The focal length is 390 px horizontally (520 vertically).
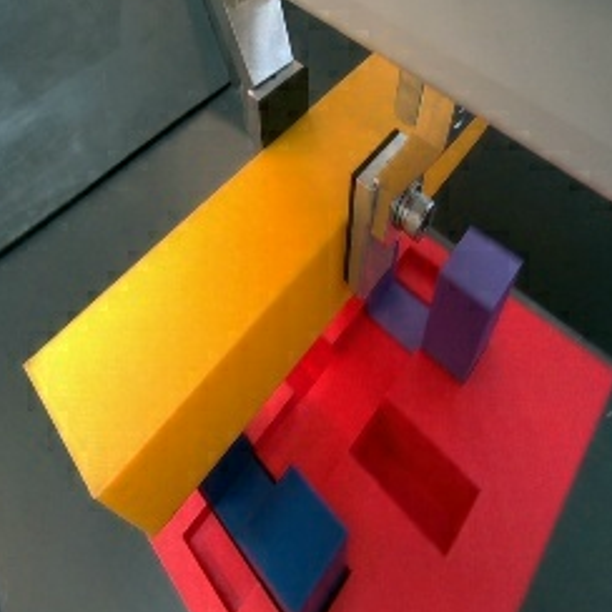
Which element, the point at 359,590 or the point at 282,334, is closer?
the point at 282,334

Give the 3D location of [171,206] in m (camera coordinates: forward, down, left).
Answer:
(0.398, -0.076, 0.137)

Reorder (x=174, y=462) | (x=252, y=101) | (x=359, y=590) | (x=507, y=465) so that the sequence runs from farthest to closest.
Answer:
(x=507, y=465), (x=359, y=590), (x=252, y=101), (x=174, y=462)

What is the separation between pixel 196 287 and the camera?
0.110 m

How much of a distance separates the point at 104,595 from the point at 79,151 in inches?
13.10

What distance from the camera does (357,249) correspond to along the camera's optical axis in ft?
0.390

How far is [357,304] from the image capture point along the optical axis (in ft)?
0.856

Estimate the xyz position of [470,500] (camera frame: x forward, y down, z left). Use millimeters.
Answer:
(214, 80, -90)

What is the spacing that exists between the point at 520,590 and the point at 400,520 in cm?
5.7

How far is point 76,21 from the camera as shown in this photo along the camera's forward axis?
1.356 ft

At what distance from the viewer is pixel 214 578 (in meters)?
0.199

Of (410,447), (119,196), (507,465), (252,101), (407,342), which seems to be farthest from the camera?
(119,196)

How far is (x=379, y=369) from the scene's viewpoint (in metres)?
0.250

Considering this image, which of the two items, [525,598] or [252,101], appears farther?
[525,598]

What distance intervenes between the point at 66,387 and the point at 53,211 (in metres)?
0.374

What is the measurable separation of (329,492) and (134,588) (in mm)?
137

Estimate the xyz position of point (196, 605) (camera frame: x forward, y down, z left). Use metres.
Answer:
(0.184, 0.108, 0.052)

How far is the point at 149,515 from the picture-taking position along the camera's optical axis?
0.104 metres

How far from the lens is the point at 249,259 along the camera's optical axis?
0.114 meters

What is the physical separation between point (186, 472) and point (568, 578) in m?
0.239

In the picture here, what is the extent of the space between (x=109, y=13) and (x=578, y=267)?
0.491 metres

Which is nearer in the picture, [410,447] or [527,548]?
[527,548]

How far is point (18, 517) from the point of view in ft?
0.859
